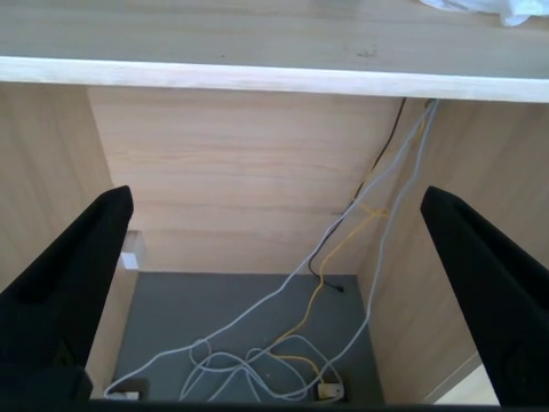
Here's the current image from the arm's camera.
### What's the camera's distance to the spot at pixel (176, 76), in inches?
around 10.0 in

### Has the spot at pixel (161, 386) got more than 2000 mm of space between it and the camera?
no

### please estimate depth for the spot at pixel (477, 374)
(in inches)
around 28.2 in

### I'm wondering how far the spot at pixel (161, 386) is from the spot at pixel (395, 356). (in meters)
around 0.649 m

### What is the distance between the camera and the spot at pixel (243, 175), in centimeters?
around 100.4 cm

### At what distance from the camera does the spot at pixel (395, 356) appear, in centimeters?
around 101.2 cm

